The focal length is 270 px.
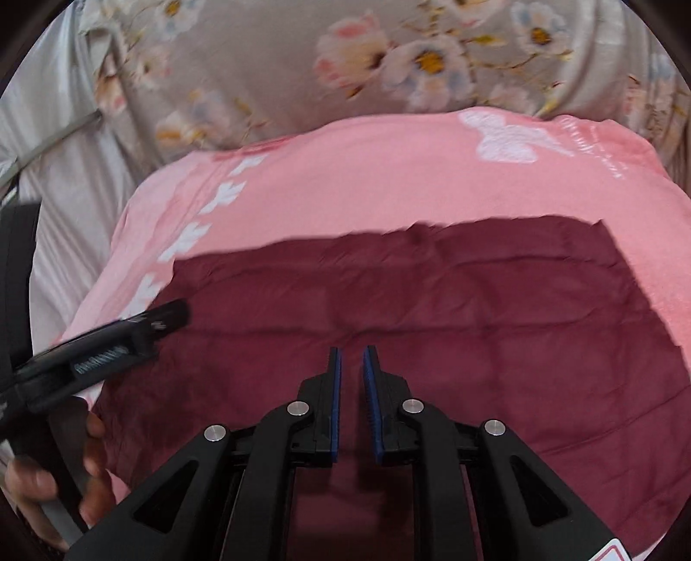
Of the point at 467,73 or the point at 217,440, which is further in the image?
the point at 467,73

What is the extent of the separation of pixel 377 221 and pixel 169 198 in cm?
55.4

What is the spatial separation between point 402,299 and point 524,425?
0.330 feet

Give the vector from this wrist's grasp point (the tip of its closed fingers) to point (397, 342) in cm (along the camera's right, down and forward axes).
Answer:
(2.6, -0.9, 1.1)

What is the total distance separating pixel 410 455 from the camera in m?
0.064

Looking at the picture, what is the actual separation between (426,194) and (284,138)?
0.497 meters

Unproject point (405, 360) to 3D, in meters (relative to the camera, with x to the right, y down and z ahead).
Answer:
(0.029, 0.035, 0.131)

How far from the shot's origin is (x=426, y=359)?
128mm

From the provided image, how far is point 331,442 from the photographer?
0.216 ft

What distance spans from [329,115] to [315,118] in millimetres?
36

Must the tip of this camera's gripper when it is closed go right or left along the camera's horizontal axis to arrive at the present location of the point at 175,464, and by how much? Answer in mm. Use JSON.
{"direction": "left", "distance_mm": 46}

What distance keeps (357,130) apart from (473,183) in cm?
32.4

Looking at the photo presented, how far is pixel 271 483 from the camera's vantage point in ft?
0.158

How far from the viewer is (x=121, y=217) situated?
1.867ft

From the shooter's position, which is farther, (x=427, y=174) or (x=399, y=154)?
(x=399, y=154)

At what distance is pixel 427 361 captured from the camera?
0.417ft

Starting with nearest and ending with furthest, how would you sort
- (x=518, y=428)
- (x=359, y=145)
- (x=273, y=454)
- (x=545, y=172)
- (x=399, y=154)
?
(x=273, y=454), (x=518, y=428), (x=545, y=172), (x=399, y=154), (x=359, y=145)

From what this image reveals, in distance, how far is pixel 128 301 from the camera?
0.342 m

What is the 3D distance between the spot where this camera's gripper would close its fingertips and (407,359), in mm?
29

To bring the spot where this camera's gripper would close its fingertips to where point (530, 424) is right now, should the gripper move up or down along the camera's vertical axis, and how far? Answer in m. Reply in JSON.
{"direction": "down", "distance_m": 0.023}

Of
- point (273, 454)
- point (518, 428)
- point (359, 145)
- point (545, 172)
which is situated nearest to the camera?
point (273, 454)

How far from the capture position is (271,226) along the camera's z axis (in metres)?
0.365

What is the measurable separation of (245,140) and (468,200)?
0.639 metres

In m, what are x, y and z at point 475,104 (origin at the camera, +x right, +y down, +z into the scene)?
(0.311, -0.452, 0.482)

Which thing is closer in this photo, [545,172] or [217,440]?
[217,440]

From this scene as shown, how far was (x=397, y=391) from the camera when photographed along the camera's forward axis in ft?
0.286

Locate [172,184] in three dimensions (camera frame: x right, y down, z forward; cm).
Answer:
(-45.9, -27.7, 55.8)
